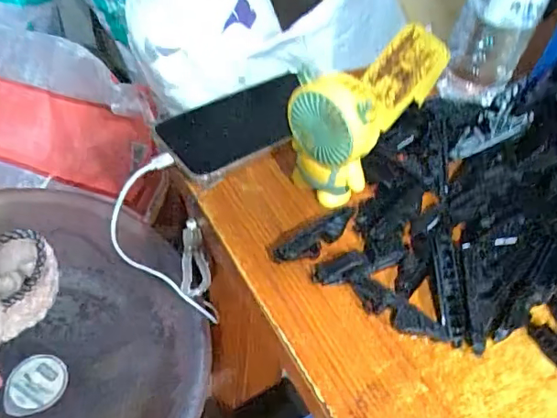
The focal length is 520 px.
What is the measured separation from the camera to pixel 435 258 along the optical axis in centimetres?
39.2

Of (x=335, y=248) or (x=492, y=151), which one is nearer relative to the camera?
(x=335, y=248)

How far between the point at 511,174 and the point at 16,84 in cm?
75.5

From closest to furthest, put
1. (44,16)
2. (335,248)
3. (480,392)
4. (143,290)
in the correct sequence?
1. (480,392)
2. (335,248)
3. (143,290)
4. (44,16)

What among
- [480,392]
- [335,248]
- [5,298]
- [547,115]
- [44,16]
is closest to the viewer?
[5,298]

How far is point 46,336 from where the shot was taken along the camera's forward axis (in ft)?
2.098

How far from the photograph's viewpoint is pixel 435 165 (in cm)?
46.2

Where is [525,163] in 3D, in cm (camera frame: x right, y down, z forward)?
(21.0, -3.9, 43.4)

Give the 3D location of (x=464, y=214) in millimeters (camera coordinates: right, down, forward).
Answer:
(149, 5, 413)

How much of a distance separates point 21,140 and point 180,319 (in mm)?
401

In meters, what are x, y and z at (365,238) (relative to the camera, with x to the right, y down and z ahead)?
(0.069, 0.023, 0.410)

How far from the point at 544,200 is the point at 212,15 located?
29.47 inches

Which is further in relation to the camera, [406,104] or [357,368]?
[406,104]

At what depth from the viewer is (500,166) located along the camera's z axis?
44.2 centimetres

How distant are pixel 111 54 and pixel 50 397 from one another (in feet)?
2.306

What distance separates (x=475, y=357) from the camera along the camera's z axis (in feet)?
1.172

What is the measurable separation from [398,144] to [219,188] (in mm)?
171

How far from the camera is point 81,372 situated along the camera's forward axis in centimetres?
63.2

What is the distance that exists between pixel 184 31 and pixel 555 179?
787 millimetres

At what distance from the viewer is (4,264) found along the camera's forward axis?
0.921 feet

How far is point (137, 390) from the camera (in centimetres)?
62.8

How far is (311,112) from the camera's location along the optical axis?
15.00 inches

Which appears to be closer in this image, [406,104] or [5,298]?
[5,298]
